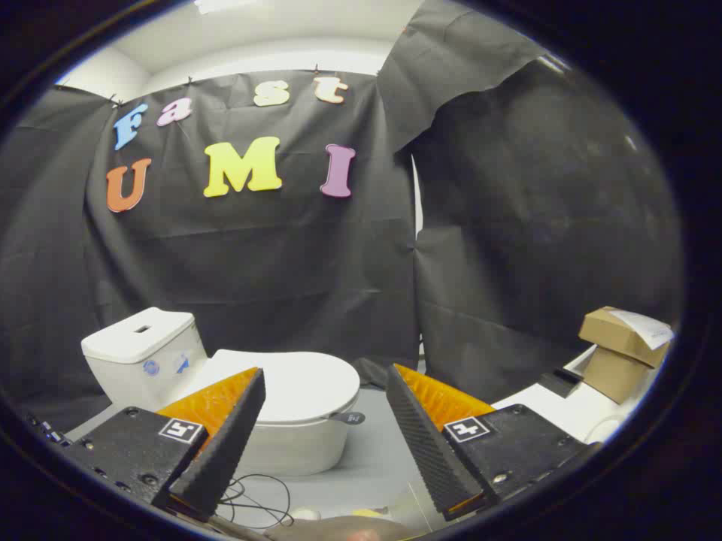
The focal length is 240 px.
* **Distance (the lid at (300,388), the white toilet at (285,444)):** 0.180 m
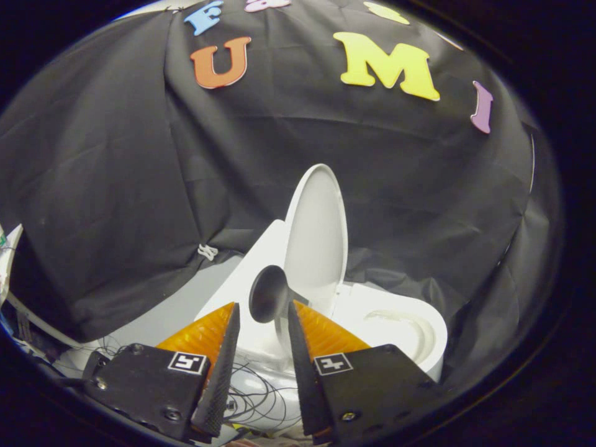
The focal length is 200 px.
* **Distance (point (193,255), the white toilet at (400,329)):** 1.182 m
